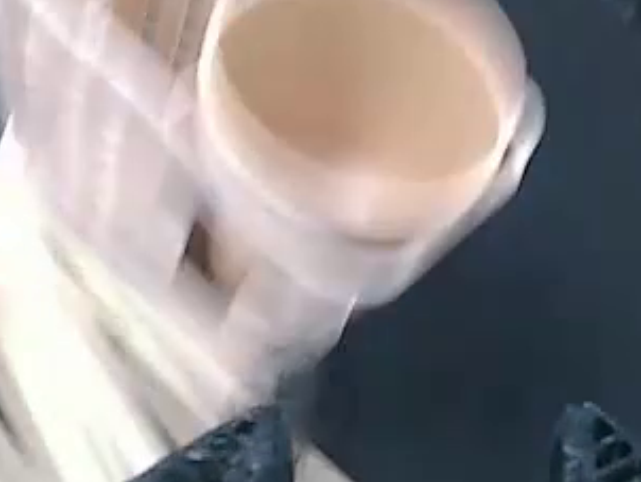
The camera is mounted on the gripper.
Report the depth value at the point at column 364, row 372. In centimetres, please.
37.1 cm or so.
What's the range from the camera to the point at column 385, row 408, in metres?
It's 0.369 m away.
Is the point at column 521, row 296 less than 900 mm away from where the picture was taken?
yes
